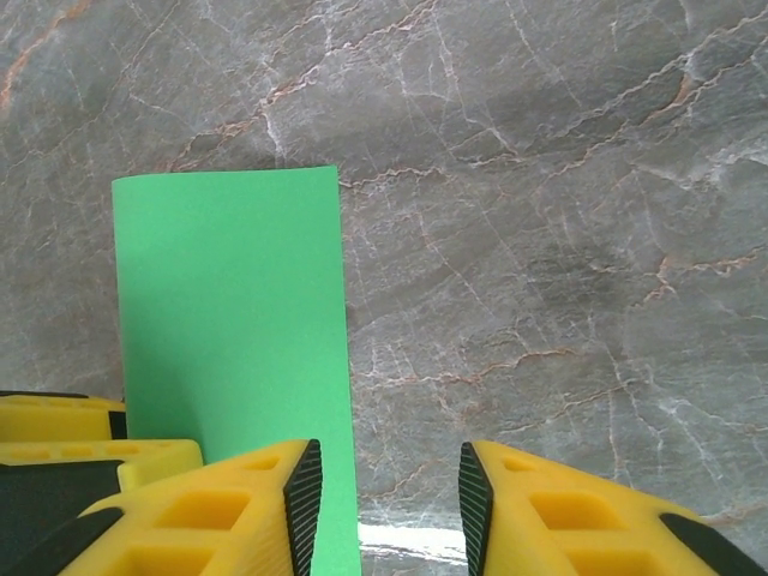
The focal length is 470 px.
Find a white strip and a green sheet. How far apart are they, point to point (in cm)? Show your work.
White strip: pixel (438, 545), depth ~ 15.6 cm
Green sheet: pixel (233, 323), depth ~ 17.3 cm
Offset in the image plane ~ 10.4 cm
Depth offset = 17.3 - 15.6 = 1.7 cm
Straight-line distance = sqrt(offset in the image plane**2 + depth offset**2) = sqrt(10.4**2 + 1.7**2) = 10.5 cm
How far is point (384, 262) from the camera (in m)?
0.162
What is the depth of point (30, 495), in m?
0.115
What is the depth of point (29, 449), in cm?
12.7
